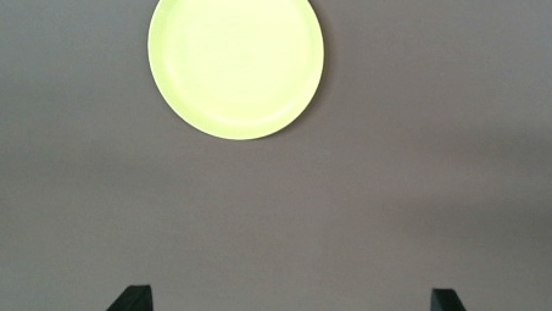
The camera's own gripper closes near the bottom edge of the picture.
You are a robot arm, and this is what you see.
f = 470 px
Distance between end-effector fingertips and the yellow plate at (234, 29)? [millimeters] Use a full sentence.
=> Distance from the claw tips to the yellow plate is estimated at 382 mm.
